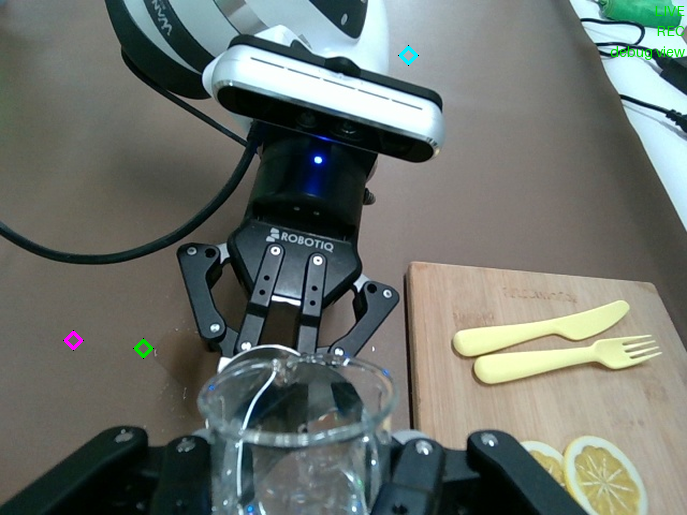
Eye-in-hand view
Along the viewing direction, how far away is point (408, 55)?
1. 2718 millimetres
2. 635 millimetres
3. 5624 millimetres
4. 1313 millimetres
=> 2
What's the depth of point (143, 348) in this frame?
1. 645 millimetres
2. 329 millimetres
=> 2
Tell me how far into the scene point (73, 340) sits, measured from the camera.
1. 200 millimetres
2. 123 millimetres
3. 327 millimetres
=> 3
